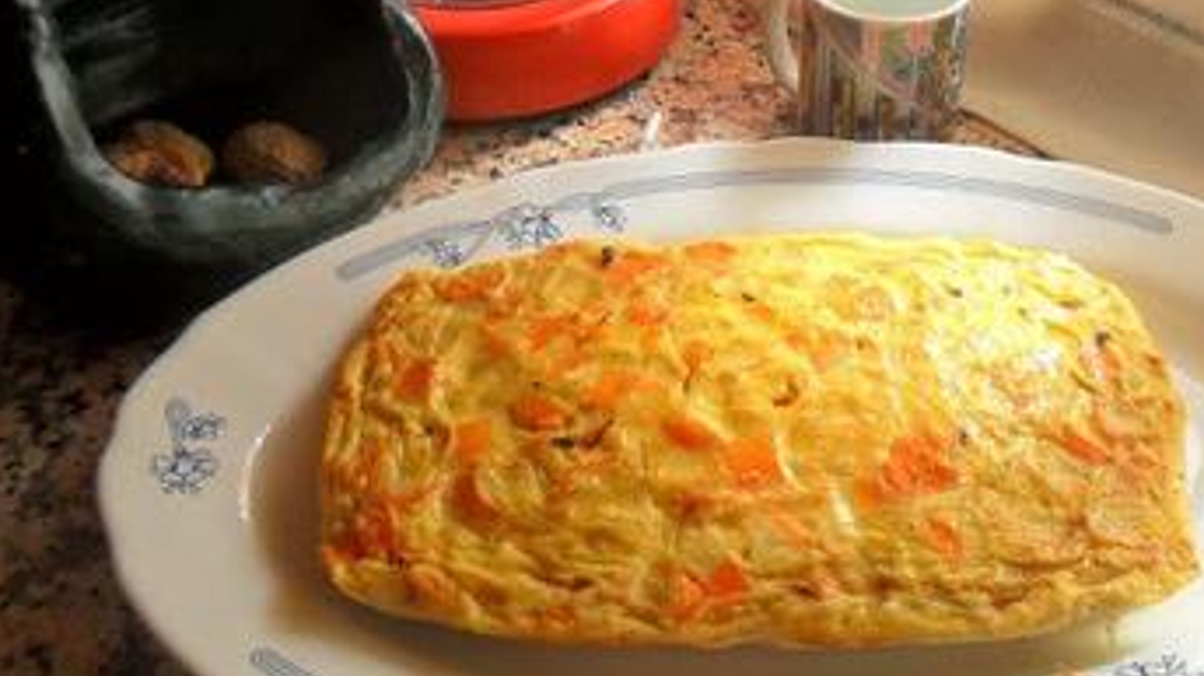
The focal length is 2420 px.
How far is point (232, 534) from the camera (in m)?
0.74
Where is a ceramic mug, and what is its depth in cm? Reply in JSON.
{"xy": [873, 40], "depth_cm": 86.7}
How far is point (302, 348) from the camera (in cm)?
80.3
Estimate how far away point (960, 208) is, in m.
0.85
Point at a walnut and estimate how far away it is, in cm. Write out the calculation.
Position in the image: (159, 155)
Edges: (106, 145), (211, 166)
Span in the image = sqrt((211 - 106)**2 + (166 - 145)**2) = 107 px
Actual span ~ 3.8 cm
Depth = focal length * actual span / span in the image = 2420 * 3.8 / 107 = 85.9 cm
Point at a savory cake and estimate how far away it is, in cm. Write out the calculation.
Position in the image: (757, 446)
Edges: (323, 453), (1177, 446)
Span in the image = sqrt((1177 - 323)**2 + (453 - 446)**2) = 854 px
Actual span ~ 26.2 cm
Depth = focal length * actual span / span in the image = 2420 * 26.2 / 854 = 74.2 cm
